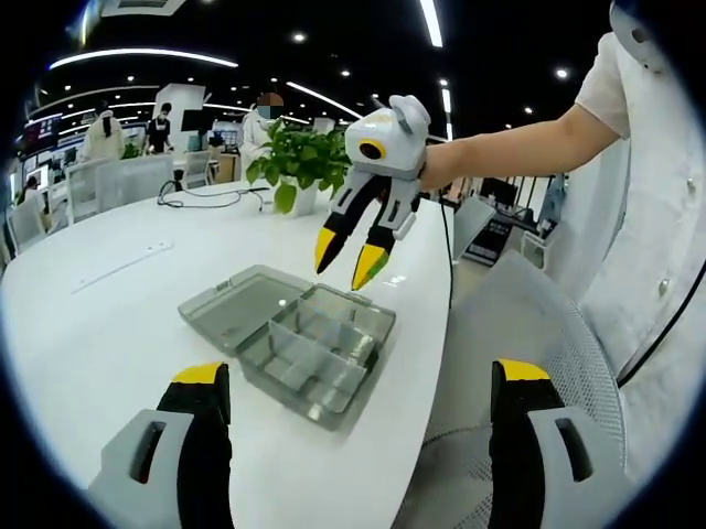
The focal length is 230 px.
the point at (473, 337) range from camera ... 11.3 in
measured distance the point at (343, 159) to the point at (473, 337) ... 24.1 in
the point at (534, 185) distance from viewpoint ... 137.7 in
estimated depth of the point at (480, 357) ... 9.8 in
